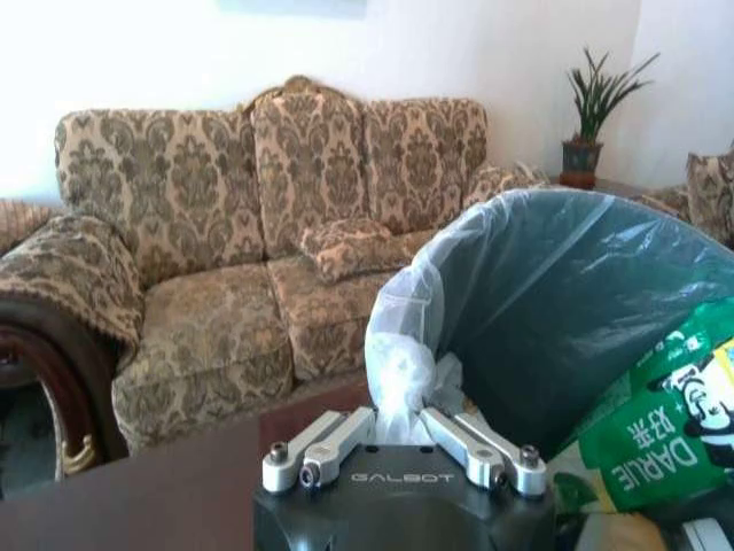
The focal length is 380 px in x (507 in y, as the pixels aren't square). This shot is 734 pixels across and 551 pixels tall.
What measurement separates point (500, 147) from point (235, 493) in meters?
2.44

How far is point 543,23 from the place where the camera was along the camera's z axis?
249.0cm

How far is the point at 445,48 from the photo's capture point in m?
2.25

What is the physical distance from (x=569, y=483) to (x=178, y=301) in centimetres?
143.8

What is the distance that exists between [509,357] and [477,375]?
0.03 m

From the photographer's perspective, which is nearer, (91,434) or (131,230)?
(91,434)

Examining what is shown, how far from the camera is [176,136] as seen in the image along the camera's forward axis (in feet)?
5.09

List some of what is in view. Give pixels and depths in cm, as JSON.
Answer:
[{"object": "green packet", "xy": [660, 429], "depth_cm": 24.1}]

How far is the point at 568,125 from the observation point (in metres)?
2.79

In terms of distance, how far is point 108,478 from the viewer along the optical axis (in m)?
0.72

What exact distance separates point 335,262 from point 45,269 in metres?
0.89

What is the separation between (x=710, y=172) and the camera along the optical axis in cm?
142.6

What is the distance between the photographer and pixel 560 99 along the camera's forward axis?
2.71m

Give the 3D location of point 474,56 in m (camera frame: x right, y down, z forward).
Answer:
(0.650, -1.047, 2.344)

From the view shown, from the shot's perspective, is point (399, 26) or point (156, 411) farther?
point (399, 26)

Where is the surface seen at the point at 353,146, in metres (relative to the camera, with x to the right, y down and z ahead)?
(-0.089, -0.492, 1.859)

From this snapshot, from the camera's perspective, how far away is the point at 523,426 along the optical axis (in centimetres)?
31.8

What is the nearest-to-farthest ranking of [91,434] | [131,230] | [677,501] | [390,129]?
1. [677,501]
2. [91,434]
3. [131,230]
4. [390,129]
